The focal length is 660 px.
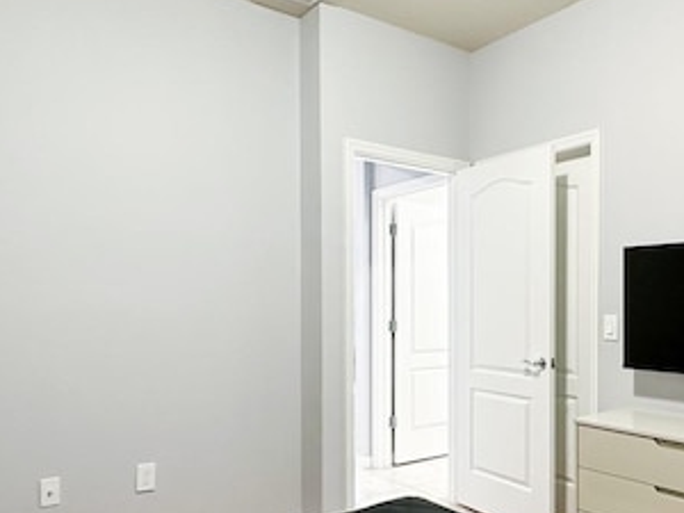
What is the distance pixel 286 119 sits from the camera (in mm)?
3631

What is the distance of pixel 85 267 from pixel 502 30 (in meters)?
2.48

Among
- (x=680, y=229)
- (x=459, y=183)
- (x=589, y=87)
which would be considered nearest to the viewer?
(x=680, y=229)

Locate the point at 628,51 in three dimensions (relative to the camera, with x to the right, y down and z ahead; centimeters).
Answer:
(135, -95, 309)

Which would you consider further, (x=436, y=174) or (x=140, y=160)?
(x=436, y=174)

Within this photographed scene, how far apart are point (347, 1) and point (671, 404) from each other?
8.23 feet

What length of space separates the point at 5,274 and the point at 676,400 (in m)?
2.88

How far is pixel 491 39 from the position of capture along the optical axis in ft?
12.8

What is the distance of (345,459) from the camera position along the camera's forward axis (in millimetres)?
3327

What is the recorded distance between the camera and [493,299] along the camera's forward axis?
358 cm

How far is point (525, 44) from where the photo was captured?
368 centimetres

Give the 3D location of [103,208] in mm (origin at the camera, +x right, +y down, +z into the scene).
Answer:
(-1016, -182, 3121)

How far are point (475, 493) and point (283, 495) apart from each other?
3.64 feet

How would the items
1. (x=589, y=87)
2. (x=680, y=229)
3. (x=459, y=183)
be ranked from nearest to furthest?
(x=680, y=229)
(x=589, y=87)
(x=459, y=183)

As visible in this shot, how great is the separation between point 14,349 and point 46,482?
1.88ft

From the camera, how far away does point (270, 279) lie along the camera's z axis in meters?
3.49

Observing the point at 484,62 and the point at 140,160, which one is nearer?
the point at 140,160

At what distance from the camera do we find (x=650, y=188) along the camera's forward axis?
115 inches

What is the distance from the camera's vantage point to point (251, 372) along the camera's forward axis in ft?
11.1

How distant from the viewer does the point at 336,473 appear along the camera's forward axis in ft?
10.8

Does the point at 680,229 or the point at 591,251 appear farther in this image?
the point at 591,251

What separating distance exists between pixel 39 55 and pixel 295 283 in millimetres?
1453

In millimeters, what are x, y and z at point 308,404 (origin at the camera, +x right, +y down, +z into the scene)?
(-162, 791, 3440)
